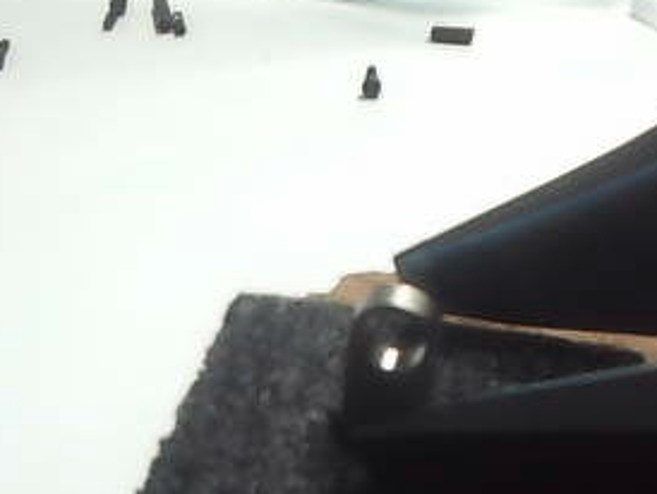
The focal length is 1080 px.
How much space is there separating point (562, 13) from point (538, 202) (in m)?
0.19

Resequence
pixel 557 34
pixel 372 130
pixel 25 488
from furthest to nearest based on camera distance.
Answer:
pixel 557 34 → pixel 372 130 → pixel 25 488

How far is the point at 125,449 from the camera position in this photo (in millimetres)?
194

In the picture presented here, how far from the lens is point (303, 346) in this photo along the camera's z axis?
16.3cm

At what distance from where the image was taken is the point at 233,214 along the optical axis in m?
0.25

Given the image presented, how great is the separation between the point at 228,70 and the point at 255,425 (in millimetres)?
160

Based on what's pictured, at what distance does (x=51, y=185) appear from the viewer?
0.833 feet

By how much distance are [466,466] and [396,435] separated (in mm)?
11

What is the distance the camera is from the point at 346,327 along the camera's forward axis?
0.17 meters

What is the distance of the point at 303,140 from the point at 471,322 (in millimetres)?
123

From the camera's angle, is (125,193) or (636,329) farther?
(125,193)

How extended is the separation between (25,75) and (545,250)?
0.18 m

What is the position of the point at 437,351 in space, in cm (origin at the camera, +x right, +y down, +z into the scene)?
(1.5, 1.5, 15.2)

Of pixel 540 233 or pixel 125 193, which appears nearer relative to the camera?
pixel 540 233

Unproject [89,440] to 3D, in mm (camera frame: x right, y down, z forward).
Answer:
(-44, 35, 196)

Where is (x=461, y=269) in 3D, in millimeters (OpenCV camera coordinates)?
(18, 3, 151)

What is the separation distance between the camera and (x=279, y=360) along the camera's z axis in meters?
0.16

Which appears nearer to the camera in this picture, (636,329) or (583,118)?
(636,329)

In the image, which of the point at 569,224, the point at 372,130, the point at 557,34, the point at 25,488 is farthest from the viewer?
the point at 557,34

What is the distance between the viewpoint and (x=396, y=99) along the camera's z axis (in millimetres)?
285

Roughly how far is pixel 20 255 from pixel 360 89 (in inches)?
4.00

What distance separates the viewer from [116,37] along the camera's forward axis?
307mm

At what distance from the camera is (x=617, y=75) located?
294 millimetres
